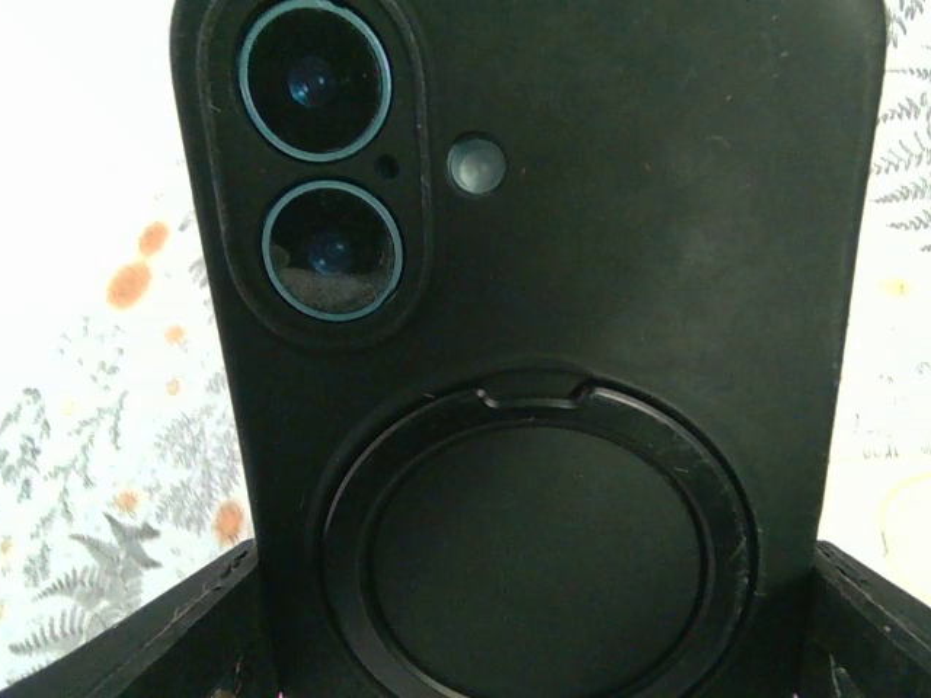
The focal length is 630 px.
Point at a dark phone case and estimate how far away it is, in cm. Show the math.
Pixel: (582, 384)
Endpoints: (224, 349), (841, 349)
Size in pixels = 841 − 224 = 617 px
Actual size ≈ 7.0 cm
Distance = focal length × actual size / size in pixels = 630 × 7.0 / 617 = 7.1 cm
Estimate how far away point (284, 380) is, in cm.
7.2
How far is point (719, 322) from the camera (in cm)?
7.1
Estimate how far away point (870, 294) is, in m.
0.333
